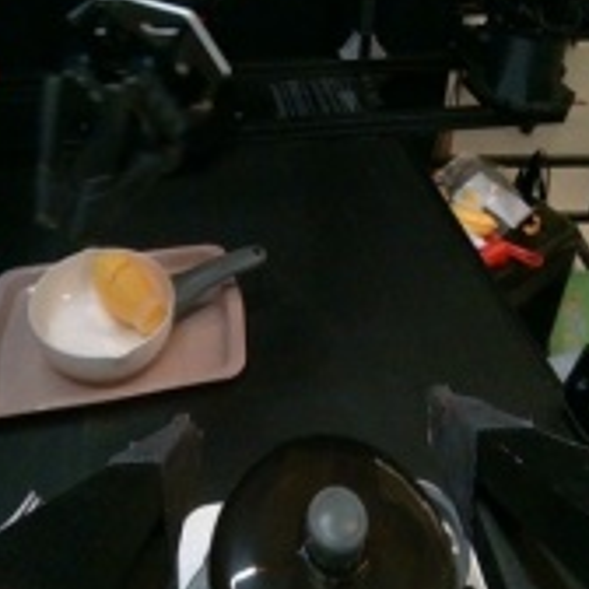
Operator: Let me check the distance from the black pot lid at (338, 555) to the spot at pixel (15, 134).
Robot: approx 65 cm
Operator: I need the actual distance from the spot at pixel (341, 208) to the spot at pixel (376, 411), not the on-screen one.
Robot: Straight line: 24 cm.
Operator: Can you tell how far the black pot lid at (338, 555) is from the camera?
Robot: The black pot lid at (338, 555) sits about 22 cm away.
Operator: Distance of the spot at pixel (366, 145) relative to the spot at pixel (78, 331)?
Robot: Approximately 40 cm.
